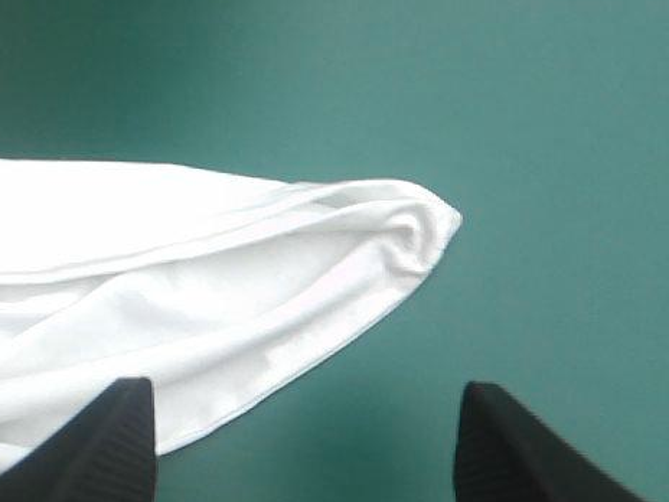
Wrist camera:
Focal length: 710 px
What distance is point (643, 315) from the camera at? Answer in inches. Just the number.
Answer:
11.7
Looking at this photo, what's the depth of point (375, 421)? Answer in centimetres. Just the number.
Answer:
29.1
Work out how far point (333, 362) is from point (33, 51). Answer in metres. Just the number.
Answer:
0.198
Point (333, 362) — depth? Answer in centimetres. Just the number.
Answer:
29.6
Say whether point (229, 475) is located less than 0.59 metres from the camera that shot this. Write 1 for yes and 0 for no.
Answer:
1
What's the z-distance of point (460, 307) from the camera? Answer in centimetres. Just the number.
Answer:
29.9
